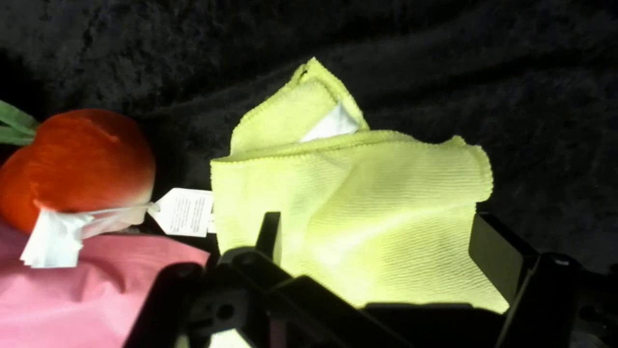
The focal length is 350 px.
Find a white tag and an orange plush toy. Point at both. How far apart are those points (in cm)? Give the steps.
White tag: pixel (181, 210), depth ≈ 23.3 cm
Orange plush toy: pixel (80, 169), depth ≈ 17.8 cm
Offset across the image ≈ 4.0 cm
Depth offset = 23.3 - 17.8 = 5.5 cm
Straight-line distance = √(offset across the image² + depth offset²) = √(4.0² + 5.5²) = 6.8 cm
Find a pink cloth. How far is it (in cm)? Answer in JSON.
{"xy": [69, 307], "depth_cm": 19.4}
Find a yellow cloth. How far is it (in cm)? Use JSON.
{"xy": [374, 192], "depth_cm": 18.6}
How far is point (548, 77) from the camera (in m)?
0.197
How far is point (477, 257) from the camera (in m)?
0.156
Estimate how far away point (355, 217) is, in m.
0.185
